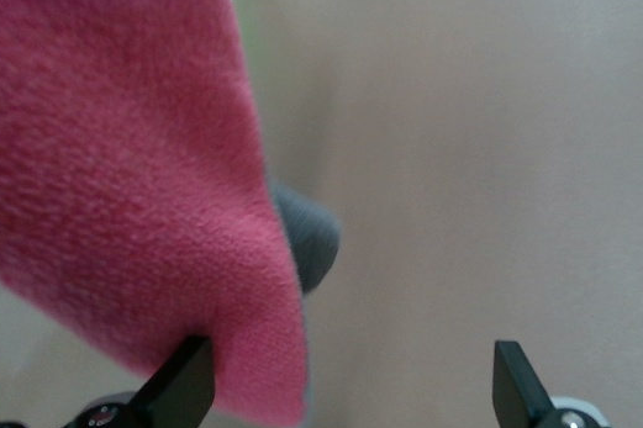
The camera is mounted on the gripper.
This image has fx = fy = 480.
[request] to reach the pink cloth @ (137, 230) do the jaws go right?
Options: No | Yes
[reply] No
